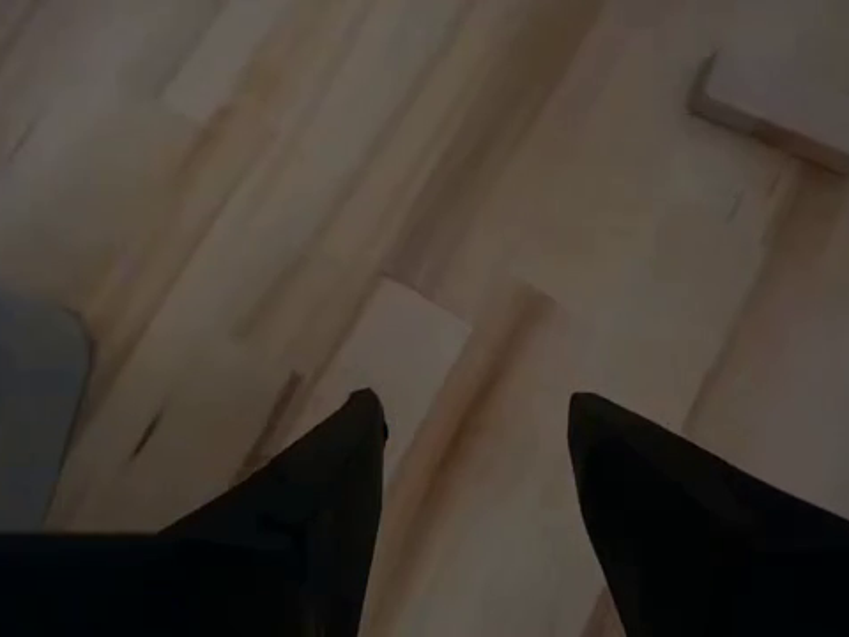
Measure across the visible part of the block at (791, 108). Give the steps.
Real size ≈ 3.1 cm
Edges: (777, 146), (804, 79)
Apparent size = sqrt((804 - 777)^2 + (146 - 79)^2) = 72 px
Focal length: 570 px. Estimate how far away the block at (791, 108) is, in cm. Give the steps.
Distance from the camera = focal length * real size / apparent size = 570 * 3.1 / 72 = 24.5 cm
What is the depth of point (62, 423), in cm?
21.1
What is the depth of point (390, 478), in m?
0.223
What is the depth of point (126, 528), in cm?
21.7
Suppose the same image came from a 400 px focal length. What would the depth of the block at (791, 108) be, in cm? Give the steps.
Distance from the camera = focal length * real size / apparent size = 400 * 3.1 / 72 = 17.2 cm
